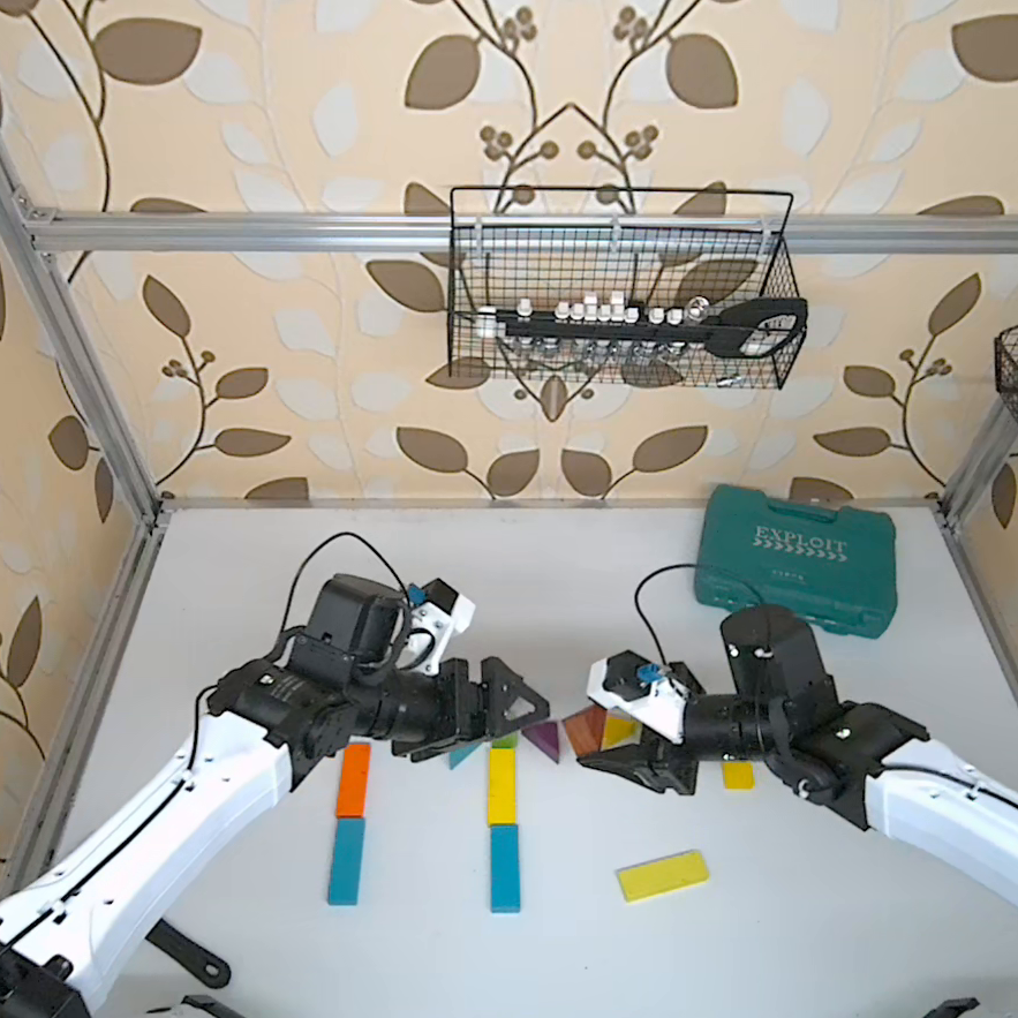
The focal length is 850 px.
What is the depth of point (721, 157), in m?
0.883
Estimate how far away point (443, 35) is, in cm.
80.0
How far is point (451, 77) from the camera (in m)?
0.830
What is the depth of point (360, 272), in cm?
99.0
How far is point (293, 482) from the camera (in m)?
1.244
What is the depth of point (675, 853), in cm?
90.5
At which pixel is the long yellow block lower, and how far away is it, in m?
(666, 874), 0.891 m
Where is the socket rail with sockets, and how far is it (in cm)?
(601, 325), 83.6 cm
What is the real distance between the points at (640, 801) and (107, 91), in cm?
86.2
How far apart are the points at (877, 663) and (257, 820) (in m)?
0.825
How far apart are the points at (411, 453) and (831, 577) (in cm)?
59.0
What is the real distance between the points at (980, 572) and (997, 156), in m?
0.569
